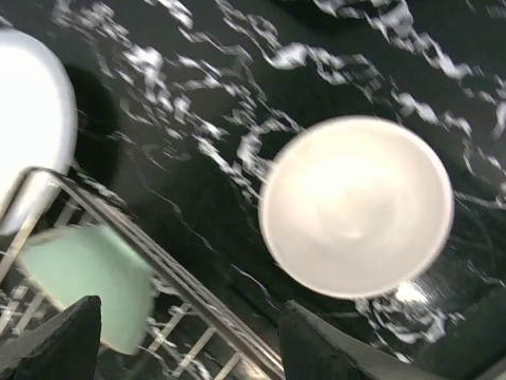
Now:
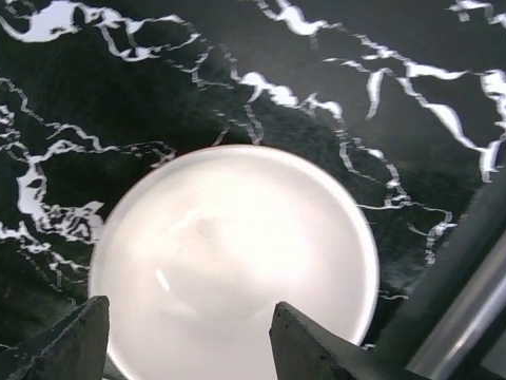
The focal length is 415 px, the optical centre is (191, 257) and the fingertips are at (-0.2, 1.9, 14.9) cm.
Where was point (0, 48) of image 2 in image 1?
[259, 67]
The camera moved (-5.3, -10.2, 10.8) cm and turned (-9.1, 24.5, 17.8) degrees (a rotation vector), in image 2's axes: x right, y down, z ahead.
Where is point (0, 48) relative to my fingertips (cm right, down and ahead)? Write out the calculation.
Match in image 1: (259, 67)
Lens distortion: small
With the camera's turn undone = (259, 67) rotated by (9.1, -24.5, -17.8) degrees = (-6, -18)
Shift in y = -18 - 48 = -66 px
Pixels from centre = -18 - 257 = -275 px
Depth = (focal length · move down - pixels from centre · move ahead) / shift = (415 · (-10.2) - (-275) · 10.8) / (-66) = (-4233 - (-2970)) / (-66) = -1263 / (-66) = 19.1 cm
Right of the camera ≈ -8.9 cm
Down from the camera ≈ -9.8 cm
Offset = (right, down, depth) - fingertips = (-8.9, -9.8, 19.1) - (-0.2, 1.9, 14.9) = (-8.7, -11.7, 4.2) cm
Between the fingers? no
